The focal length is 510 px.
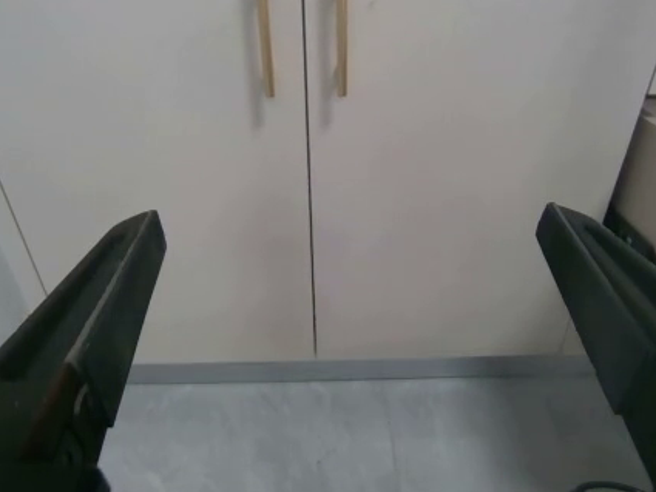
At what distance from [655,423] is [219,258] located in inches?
24.68

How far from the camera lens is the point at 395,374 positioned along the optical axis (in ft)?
2.95

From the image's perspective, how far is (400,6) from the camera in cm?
50.1

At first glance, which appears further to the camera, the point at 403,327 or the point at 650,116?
the point at 403,327

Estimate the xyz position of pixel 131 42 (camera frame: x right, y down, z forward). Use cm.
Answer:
(-20.3, -21.1, 50.9)

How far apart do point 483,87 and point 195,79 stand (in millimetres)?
315

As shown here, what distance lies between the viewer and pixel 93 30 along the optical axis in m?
0.50

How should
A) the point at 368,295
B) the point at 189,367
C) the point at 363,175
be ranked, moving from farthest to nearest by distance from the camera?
the point at 189,367, the point at 368,295, the point at 363,175

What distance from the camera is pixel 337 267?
69.5cm

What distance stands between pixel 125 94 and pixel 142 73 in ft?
0.11

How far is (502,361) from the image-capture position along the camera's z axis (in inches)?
35.20

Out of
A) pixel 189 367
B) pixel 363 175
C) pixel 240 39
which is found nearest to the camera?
pixel 240 39

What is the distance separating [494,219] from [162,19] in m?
0.46

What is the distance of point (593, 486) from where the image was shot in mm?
752

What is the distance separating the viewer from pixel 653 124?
575 millimetres

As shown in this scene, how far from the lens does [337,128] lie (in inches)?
22.66

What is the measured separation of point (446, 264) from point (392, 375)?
0.950 feet

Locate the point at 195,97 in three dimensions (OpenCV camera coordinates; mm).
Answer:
(-146, -164, 547)

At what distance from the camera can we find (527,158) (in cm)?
60.5

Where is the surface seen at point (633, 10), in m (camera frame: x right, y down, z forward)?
(0.312, -0.242, 0.511)

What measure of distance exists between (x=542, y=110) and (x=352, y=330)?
1.328ft

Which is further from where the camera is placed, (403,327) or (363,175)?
(403,327)

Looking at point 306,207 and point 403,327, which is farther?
point 403,327
